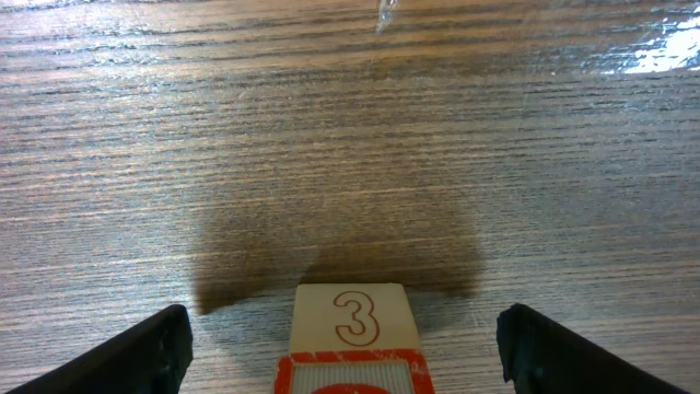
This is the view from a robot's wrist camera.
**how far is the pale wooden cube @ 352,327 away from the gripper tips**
0.5 in.

